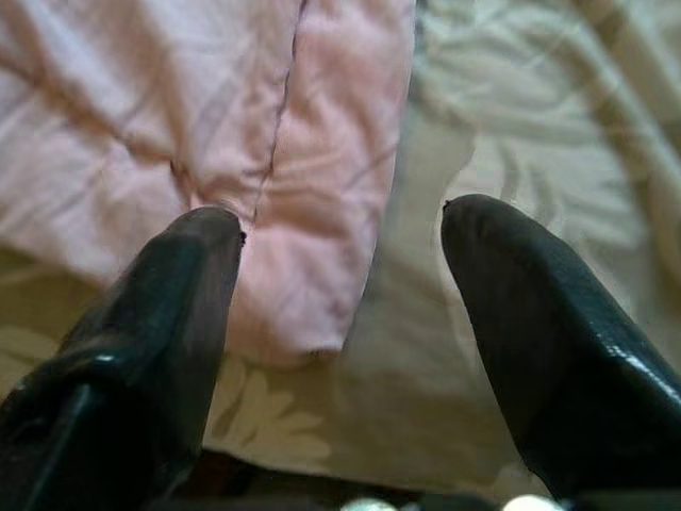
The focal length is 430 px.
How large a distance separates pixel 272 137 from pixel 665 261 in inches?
5.69

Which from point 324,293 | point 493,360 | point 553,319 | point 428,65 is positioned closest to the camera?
point 553,319

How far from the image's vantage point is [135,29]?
0.15 m

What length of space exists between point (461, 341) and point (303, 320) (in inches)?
2.26

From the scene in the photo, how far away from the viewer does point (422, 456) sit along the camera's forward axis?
16.8 centimetres

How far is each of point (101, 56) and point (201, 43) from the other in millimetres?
34

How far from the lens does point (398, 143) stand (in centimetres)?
15.4

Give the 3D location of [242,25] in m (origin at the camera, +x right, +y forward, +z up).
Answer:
(-0.035, 0.154, 0.083)

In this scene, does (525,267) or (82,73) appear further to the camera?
(82,73)

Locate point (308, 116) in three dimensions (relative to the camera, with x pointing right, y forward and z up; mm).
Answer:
(-10, 148, 47)

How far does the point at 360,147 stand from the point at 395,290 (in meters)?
0.05

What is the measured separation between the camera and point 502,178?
15.3 cm

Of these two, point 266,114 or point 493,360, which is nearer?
point 493,360

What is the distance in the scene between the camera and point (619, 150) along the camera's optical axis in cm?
15.3

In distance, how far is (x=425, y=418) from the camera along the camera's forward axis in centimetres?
16.1

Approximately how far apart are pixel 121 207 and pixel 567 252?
13.4 cm

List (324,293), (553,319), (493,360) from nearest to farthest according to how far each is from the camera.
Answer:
(553,319)
(493,360)
(324,293)

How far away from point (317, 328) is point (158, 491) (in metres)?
0.08

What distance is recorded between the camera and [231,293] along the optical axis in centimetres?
9.8

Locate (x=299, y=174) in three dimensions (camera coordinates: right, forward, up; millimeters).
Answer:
(-13, 144, 26)

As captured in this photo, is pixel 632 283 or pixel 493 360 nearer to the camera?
pixel 493 360

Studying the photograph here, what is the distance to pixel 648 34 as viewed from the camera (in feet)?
0.53

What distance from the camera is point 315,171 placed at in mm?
144
